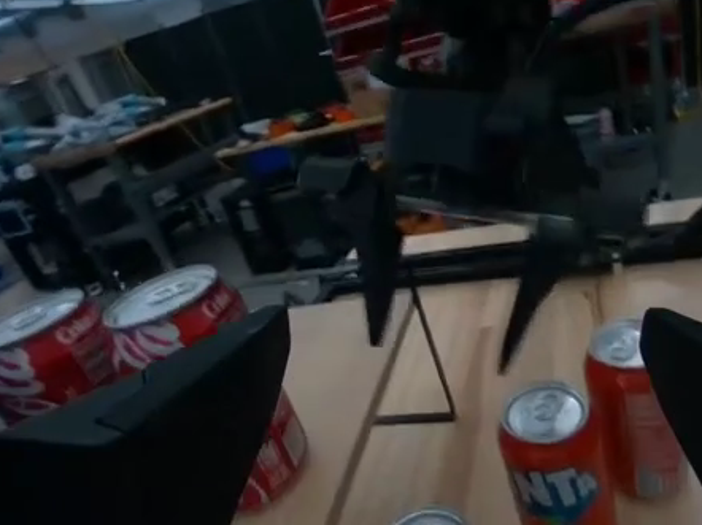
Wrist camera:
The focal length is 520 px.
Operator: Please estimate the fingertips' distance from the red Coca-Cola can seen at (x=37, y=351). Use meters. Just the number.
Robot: 0.245
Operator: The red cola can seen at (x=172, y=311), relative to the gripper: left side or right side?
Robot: left
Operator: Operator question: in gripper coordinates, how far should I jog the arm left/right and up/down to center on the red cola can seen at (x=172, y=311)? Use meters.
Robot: left 0.126, down 0.054
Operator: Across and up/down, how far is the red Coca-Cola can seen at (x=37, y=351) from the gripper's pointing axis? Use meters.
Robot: left 0.199, down 0.079
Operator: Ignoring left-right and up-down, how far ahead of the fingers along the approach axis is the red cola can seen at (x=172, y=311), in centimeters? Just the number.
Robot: 11.2
